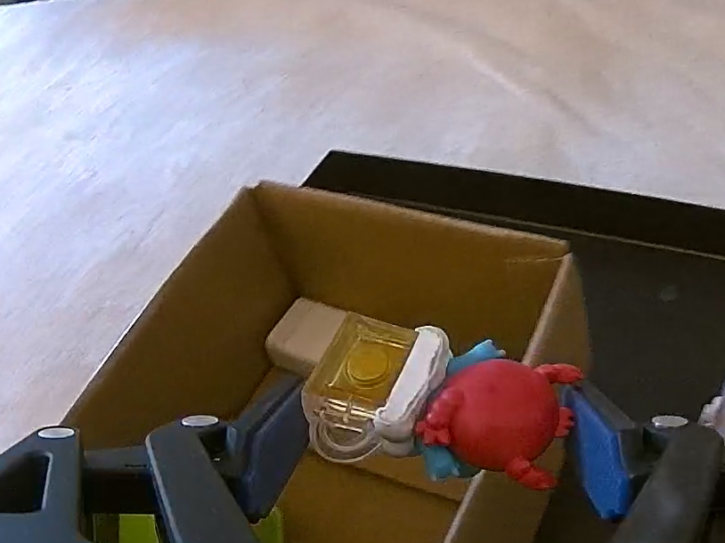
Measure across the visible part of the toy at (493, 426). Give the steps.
Actual size ≈ 2.1 cm
Edge pixels: (482, 468), (512, 361)
Size in the image = √((512 − 482)² + (468 − 361)²) = 111 px
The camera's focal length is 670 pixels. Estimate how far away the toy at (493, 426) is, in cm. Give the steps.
Distance from the camera = focal length × actual size ÷ size in the image = 670 × 2.1 ÷ 111 = 12.7 cm
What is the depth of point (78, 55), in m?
0.689
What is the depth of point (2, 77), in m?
0.699
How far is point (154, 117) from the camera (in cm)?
55.5
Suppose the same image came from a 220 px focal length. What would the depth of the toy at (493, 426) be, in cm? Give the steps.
Distance from the camera = focal length × actual size ÷ size in the image = 220 × 2.1 ÷ 111 = 4.2 cm
